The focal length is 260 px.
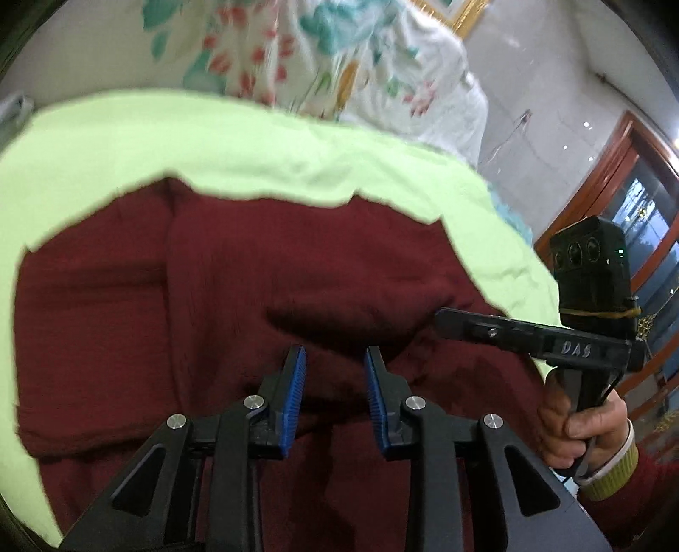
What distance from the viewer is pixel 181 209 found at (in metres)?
0.190

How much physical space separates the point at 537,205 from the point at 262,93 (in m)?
1.855

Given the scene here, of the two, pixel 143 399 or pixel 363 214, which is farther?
pixel 363 214

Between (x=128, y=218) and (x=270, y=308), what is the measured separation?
15.3 centimetres

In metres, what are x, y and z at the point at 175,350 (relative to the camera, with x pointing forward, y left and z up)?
(0.124, 0.090, -0.037)

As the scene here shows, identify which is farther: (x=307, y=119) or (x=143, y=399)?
(x=307, y=119)

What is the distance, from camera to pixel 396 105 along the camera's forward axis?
0.524 metres

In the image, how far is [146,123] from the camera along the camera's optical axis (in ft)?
0.766

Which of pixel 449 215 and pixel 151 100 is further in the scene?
pixel 449 215

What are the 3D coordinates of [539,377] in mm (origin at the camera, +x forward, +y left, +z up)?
(234, -252, -115)

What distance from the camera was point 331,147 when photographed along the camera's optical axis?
406 mm

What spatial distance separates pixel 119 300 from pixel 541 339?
0.255 meters

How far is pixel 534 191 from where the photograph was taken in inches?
51.18

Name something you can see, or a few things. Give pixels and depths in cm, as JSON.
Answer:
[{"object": "dark red sweater", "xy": [238, 272], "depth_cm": 16.5}, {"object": "light green sheet", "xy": [178, 145], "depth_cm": 24.7}, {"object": "flowery pillow", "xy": [340, 64], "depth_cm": 38.3}]

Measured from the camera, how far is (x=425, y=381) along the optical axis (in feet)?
0.619

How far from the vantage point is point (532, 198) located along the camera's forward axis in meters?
1.338

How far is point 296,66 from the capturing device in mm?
353

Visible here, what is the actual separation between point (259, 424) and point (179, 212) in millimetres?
192
